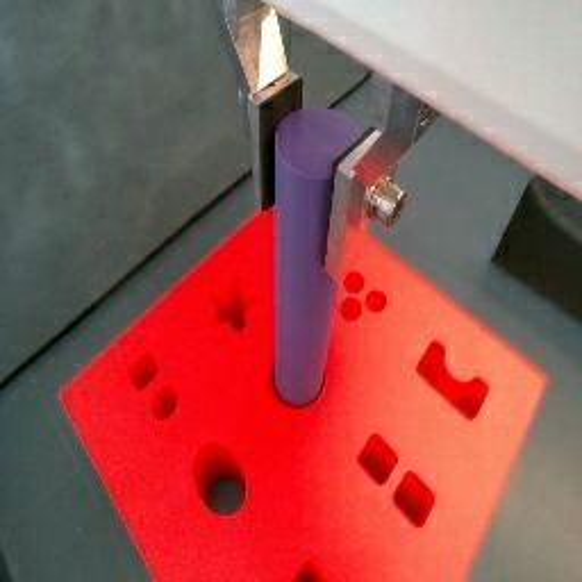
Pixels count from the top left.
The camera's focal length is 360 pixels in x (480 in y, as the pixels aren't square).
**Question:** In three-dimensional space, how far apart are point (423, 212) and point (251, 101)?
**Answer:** Around 12.0 in.

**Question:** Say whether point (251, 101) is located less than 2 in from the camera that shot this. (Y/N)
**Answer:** N.

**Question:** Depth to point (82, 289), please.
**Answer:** It's about 12.5 in away.

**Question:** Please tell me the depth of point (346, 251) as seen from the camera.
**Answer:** 5.0 in or so.

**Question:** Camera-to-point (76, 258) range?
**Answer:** 12.4 in, roughly.

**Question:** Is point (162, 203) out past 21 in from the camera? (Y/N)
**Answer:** N.

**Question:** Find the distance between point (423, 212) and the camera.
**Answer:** 15.1 in.

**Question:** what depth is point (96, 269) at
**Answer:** Estimated at 12.8 in.

